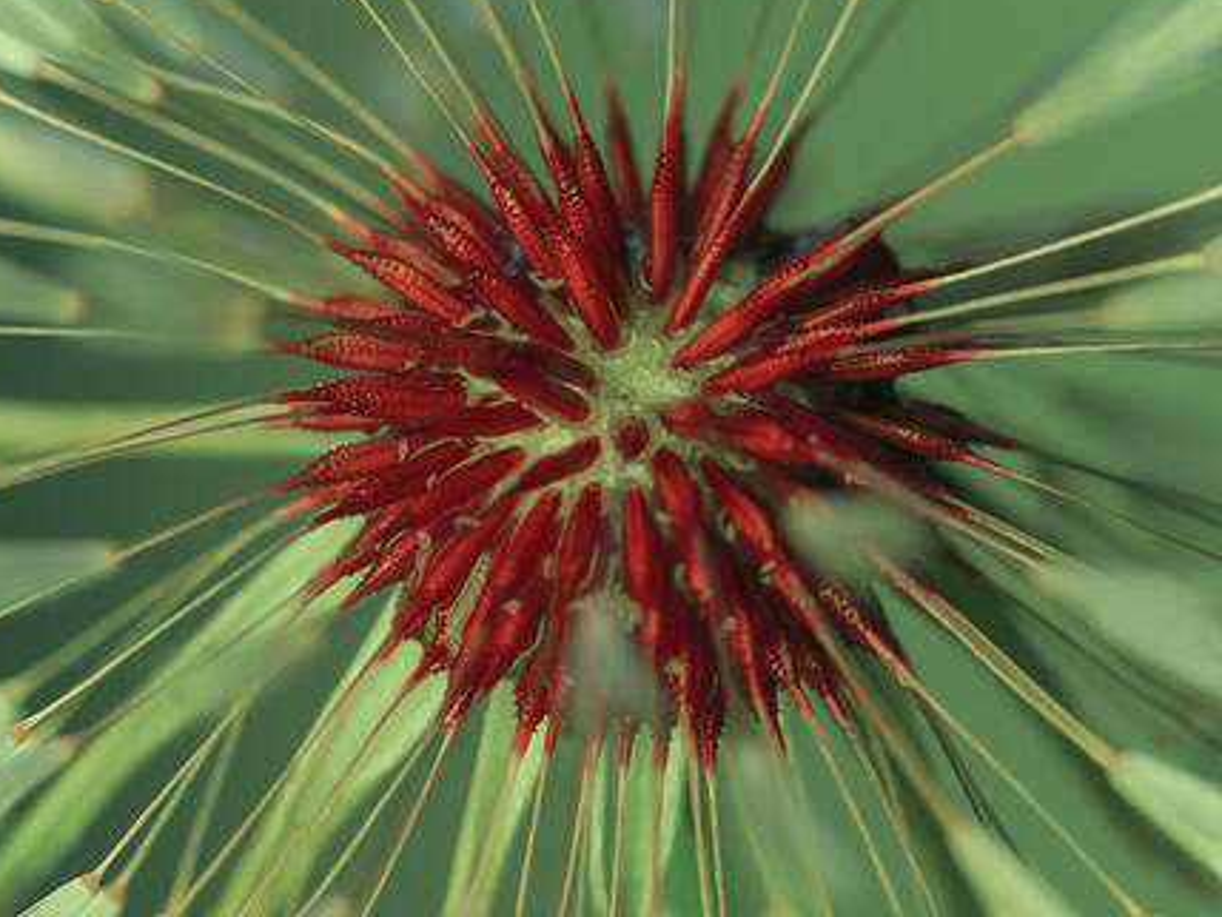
**Question:** width of the flower core, in centimeters? Leave out the unit.
**Answer:** 1.0

**Question:** How far away from the viewer does the flower core sit, in centimeters? Leave out the unit.
**Answer:** 4.0

